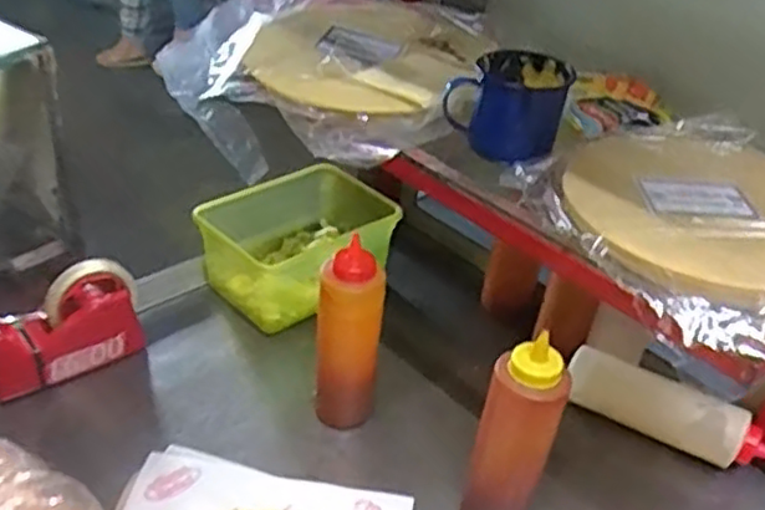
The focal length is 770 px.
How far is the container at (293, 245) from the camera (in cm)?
92.3
